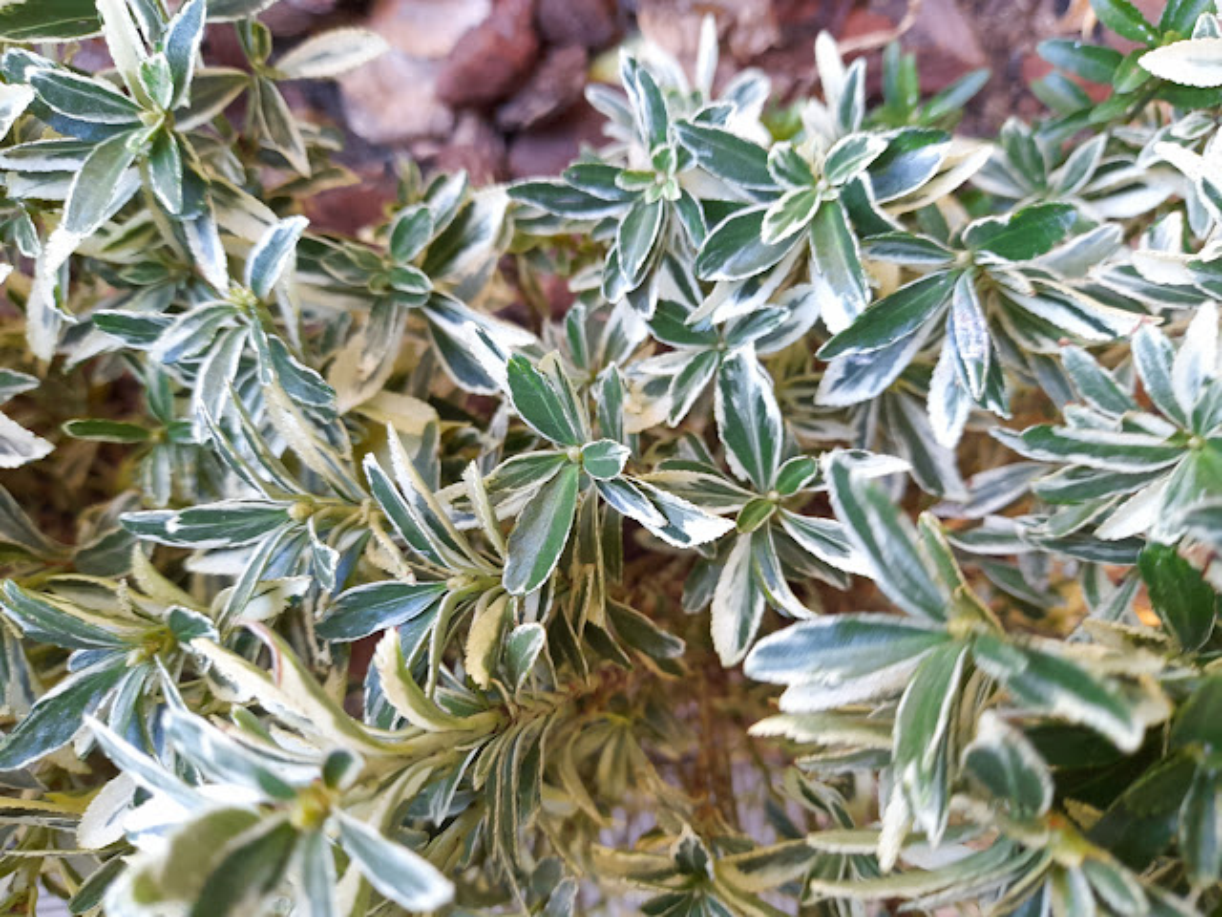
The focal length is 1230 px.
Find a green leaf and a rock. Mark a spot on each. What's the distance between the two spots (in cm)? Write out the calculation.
Green leaf: pixel (841, 648), depth ≈ 17.3 cm
Rock: pixel (396, 100), depth ≈ 40.6 cm
Offset across the image ≈ 17.8 cm
Depth offset = 40.6 - 17.3 = 23.3 cm
Straight-line distance = √(offset across the image² + depth offset²) = √(17.8² + 23.3²) = 29.3 cm
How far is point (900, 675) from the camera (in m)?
0.175
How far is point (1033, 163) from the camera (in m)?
0.283
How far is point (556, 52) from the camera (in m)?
0.407
